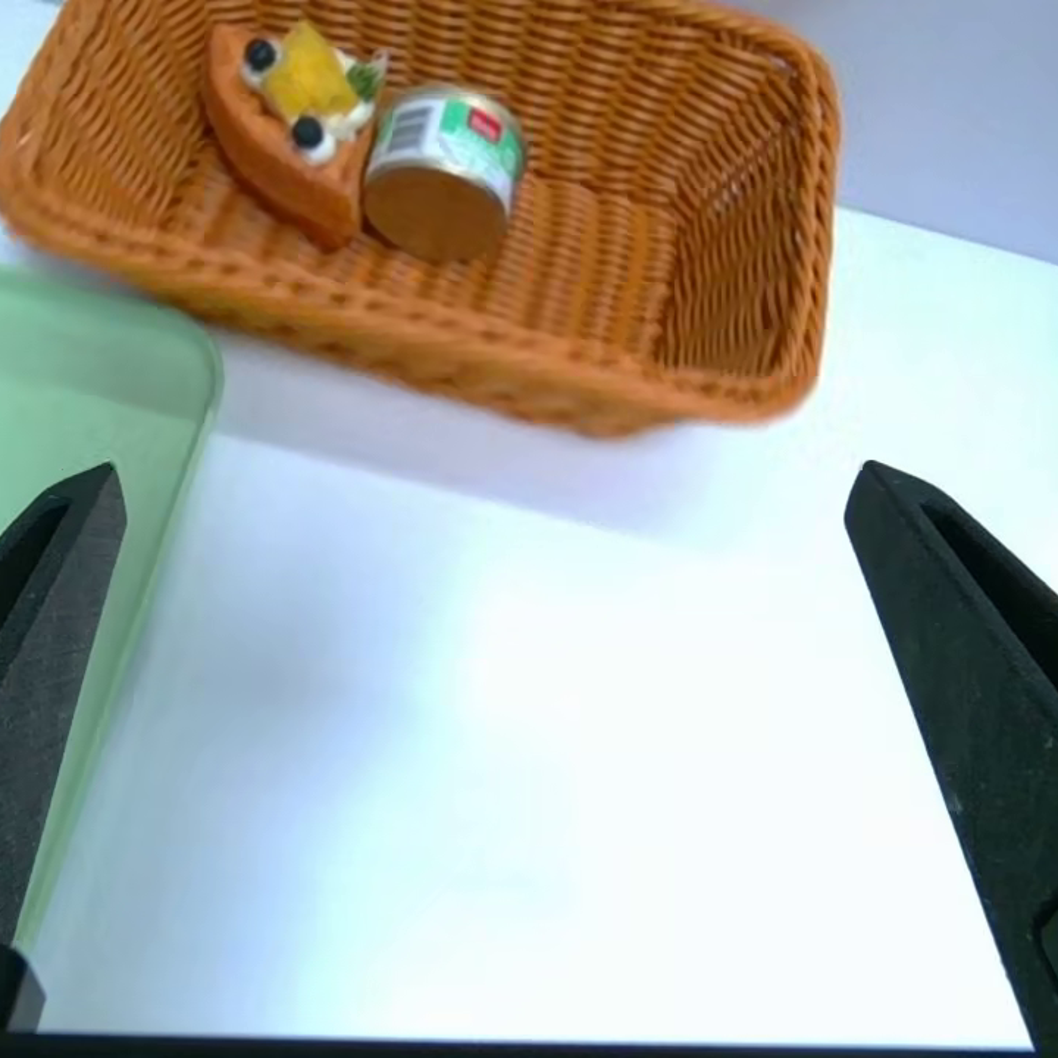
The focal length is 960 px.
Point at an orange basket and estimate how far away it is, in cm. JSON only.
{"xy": [729, 391], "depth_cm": 32.0}
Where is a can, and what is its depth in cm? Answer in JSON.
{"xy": [447, 174], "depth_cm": 37.2}
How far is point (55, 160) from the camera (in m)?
0.338
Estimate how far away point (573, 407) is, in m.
0.382
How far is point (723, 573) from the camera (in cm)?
39.3
